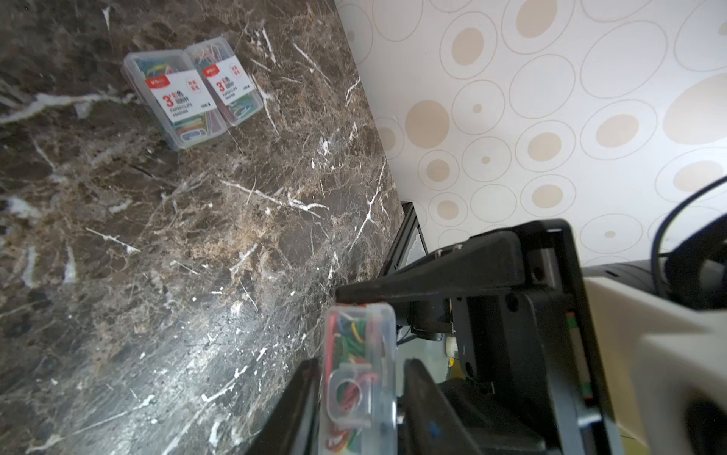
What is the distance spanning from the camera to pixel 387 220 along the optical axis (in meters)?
0.592

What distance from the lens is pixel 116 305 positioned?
19.1cm

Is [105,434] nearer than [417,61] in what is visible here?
Yes

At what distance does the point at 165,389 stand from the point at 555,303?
282mm

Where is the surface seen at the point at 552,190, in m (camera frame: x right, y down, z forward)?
(0.439, -0.078, 0.580)

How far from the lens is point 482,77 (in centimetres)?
51.4

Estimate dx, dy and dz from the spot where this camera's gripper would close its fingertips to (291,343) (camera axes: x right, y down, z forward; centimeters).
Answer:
(-8.8, 8.9, 23.1)

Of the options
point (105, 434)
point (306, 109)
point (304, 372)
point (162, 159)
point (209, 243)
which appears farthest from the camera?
point (306, 109)

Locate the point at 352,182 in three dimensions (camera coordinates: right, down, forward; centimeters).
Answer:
(-1.5, -7.8, 47.9)

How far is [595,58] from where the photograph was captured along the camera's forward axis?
0.436 m

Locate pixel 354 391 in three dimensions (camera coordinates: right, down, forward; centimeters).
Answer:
(-0.2, 5.1, 8.5)

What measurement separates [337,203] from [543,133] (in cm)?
45.0

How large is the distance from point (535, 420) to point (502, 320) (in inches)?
1.44

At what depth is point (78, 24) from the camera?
188 mm

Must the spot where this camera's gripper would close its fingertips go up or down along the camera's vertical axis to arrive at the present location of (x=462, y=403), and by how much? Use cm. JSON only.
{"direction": "down", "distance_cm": 3.3}

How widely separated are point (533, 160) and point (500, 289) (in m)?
0.583

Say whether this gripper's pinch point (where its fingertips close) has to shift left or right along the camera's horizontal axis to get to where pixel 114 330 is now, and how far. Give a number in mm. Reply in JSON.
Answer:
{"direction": "left", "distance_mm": 183}

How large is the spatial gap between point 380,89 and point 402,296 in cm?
59.1

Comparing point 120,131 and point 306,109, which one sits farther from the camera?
point 306,109

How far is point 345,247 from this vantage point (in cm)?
44.4

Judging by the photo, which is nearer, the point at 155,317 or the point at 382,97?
the point at 155,317

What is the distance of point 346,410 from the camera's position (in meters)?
0.084

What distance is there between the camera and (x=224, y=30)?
0.286m

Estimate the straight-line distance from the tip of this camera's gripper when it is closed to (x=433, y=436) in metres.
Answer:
0.039

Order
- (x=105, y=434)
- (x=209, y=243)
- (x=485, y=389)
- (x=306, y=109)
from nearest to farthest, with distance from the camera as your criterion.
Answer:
(x=485, y=389)
(x=105, y=434)
(x=209, y=243)
(x=306, y=109)

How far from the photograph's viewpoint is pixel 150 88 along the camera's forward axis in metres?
0.201

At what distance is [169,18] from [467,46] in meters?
0.488
